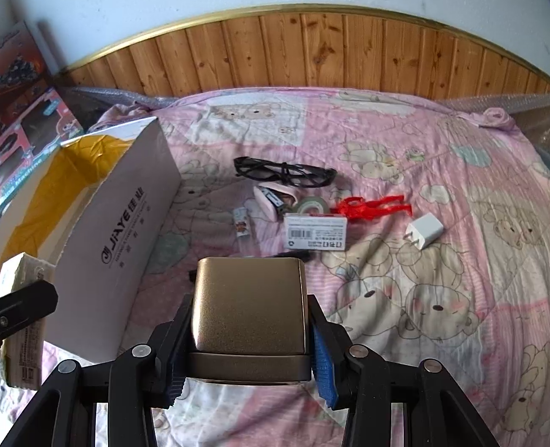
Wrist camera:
Question: Depth-wise, the spot at pixel 219,212 or the spot at pixel 100,276: which comes first?
Answer: The spot at pixel 100,276

Question: how far away is the spot at pixel 251,151 from the spot at pixel 165,172
Answer in cm. Roughly is fine.
Answer: 15 cm

Question: Depth reading at the spot at pixel 165,172 (cm)? Roughly is fine.
Answer: 35 cm

Question: Say whether the spot at pixel 251,151 sits closer to the lens than the spot at pixel 74,337 does.
Answer: No

Question: dist the spot at pixel 100,276 to the spot at pixel 219,212 (cm)? Roughly is fine.
Answer: 18 cm

Question: Is the distance from the camera to the spot at pixel 182,212 smaller than the distance from the camera to the spot at pixel 222,77?
Answer: Yes

